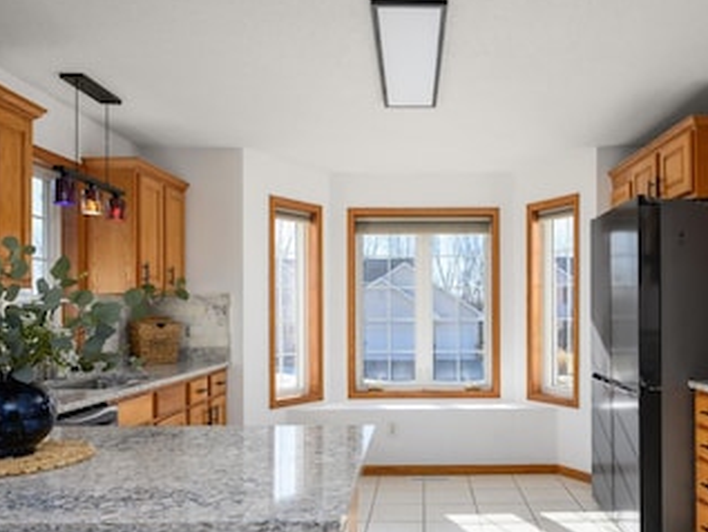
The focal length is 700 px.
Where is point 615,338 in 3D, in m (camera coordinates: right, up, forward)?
(1.45, -0.40, 3.70)

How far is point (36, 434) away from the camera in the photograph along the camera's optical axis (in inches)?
63.3

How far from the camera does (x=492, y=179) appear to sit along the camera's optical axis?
540 centimetres

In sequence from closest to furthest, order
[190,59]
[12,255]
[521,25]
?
[12,255], [521,25], [190,59]

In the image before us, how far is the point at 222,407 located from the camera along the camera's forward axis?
15.2 feet

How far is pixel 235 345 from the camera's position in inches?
188

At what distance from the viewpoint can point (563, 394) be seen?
4.97 metres

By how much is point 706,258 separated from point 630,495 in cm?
128

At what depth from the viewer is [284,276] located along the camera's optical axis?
5.33 meters

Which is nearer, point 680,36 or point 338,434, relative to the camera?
point 338,434

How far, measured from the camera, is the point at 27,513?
1.21m

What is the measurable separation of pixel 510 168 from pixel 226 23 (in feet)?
9.71

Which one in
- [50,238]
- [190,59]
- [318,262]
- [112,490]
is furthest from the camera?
[318,262]

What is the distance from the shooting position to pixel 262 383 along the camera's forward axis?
492cm

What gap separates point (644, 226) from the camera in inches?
132

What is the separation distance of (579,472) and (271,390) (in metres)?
2.26

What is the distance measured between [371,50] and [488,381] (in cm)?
316

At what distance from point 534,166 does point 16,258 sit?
411 centimetres

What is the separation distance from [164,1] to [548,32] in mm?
1466

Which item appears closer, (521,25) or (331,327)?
(521,25)

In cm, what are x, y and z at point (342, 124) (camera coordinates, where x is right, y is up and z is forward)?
(-5, 83, 419)

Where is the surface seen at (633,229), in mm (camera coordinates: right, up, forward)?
(1422, 185, 3422)

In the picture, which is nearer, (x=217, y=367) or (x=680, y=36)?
(x=680, y=36)
